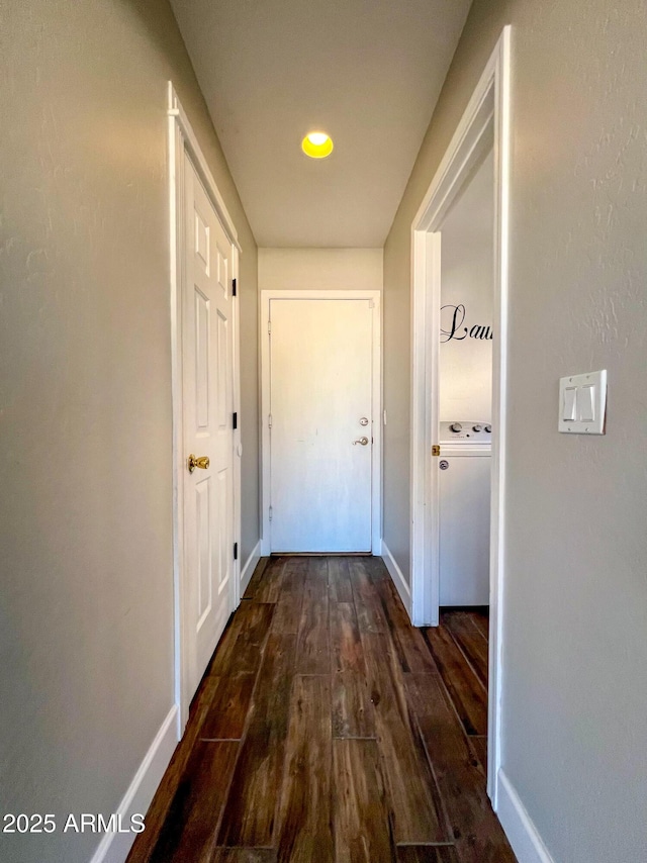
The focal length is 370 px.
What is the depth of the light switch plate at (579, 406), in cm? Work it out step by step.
Opposite edges: (583, 373), (583, 434)
Real span ≈ 11.2 cm
Span in pixels = 434 − 373 = 61 px
Distance = focal length × real span / span in pixels = 370 × 11.2 / 61 = 67.9 cm
